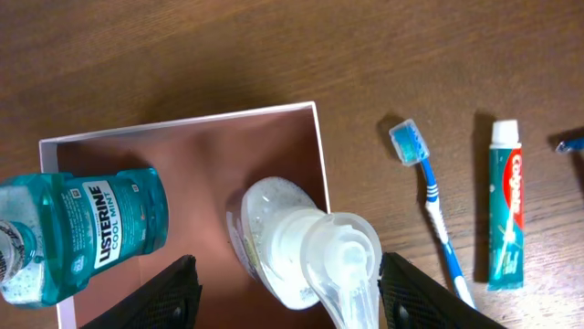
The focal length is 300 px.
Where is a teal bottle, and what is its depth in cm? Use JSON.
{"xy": [79, 223], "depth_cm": 17.7}
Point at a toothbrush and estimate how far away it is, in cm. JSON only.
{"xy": [408, 142], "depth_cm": 25.4}
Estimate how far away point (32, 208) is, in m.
0.16
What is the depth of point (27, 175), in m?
0.17
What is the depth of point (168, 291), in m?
0.07
